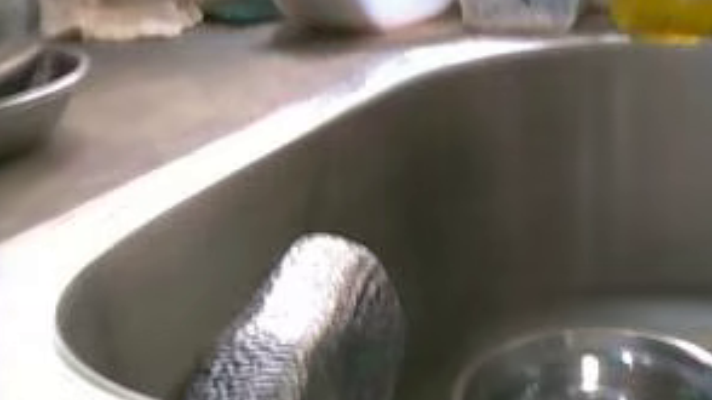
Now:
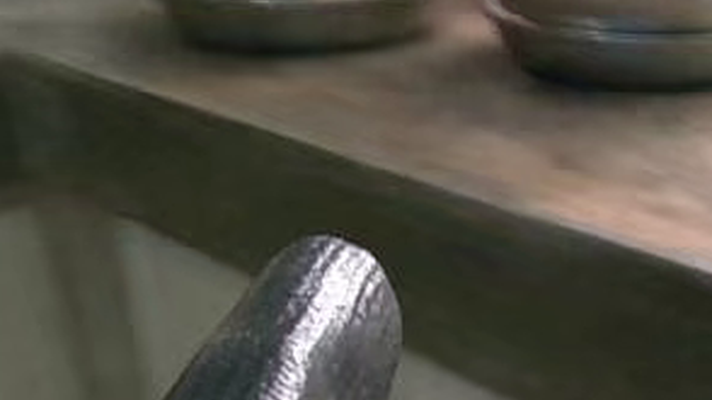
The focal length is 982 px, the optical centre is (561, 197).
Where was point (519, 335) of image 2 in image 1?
out of view
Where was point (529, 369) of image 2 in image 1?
out of view
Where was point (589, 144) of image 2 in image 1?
out of view
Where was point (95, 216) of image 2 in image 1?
out of view
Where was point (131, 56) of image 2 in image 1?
out of view
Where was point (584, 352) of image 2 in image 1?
out of view
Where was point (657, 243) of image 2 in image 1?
out of view
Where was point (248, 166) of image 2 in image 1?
out of view
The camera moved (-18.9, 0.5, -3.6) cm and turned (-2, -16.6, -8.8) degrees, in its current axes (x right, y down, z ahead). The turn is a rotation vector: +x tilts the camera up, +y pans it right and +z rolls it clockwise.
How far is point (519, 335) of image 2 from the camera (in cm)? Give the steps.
Same point in image 1: out of view, so can't triangulate
Depth by eye ≈ 34.1 cm
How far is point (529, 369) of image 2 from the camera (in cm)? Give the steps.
Same point in image 1: out of view, so can't triangulate
Depth by eye ≈ 34.3 cm
